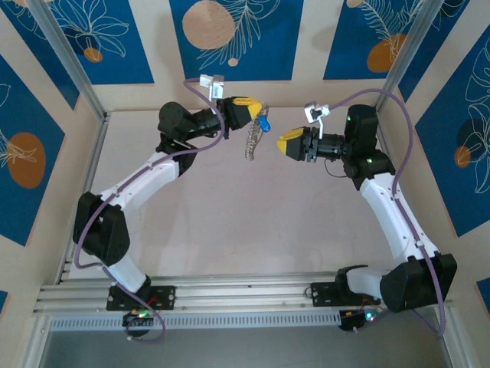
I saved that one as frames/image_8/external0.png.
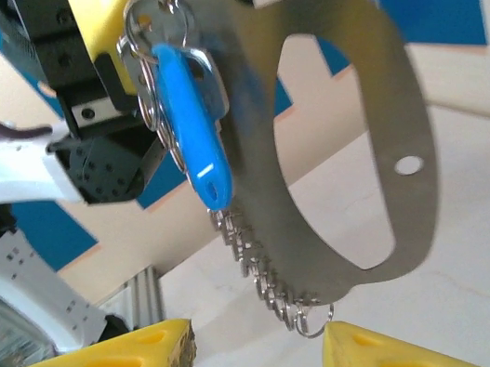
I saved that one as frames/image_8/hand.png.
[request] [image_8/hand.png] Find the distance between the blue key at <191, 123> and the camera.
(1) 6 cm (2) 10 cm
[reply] 2
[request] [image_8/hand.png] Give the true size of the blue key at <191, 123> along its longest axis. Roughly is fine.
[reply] 5 cm
